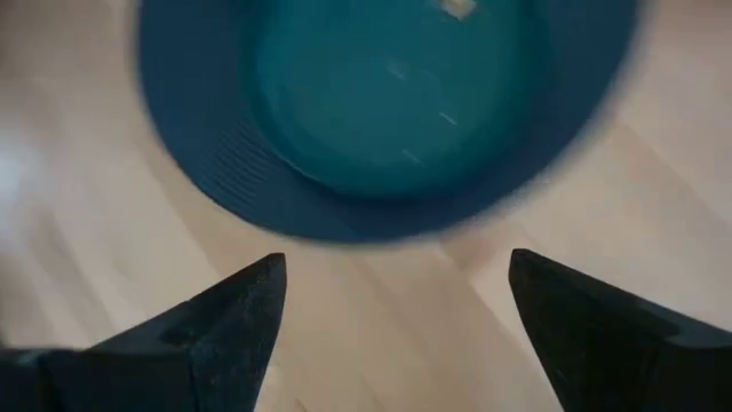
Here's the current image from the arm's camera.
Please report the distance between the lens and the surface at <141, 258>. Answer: Looks like 29.7 cm.
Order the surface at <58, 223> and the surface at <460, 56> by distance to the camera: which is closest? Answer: The surface at <460, 56>, I think.
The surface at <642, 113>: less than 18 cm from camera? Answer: Nope.
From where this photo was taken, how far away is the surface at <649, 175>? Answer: 23.4 cm.
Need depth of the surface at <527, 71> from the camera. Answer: Maybe 24.6 cm.
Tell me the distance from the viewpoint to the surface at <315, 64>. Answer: The surface at <315, 64> sits about 27.2 cm away.
